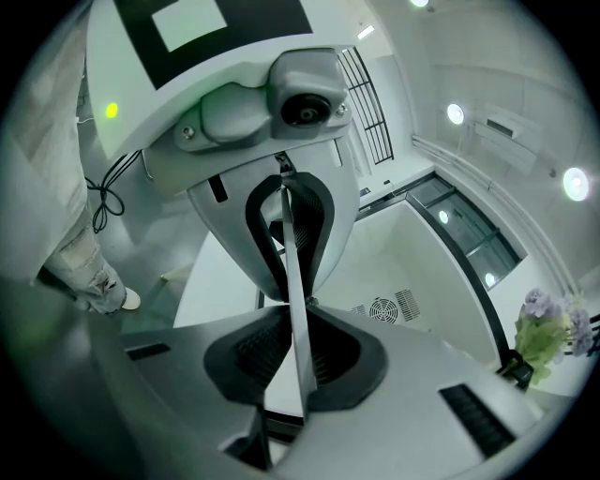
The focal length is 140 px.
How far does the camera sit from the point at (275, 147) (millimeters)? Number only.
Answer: 74
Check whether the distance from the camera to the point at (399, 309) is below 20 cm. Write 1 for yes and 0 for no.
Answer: 0
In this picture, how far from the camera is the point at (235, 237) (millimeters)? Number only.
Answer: 86
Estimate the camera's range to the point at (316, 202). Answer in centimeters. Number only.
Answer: 9.9
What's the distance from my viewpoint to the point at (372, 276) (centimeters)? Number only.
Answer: 42.2
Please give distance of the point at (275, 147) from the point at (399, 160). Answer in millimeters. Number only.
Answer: 5484
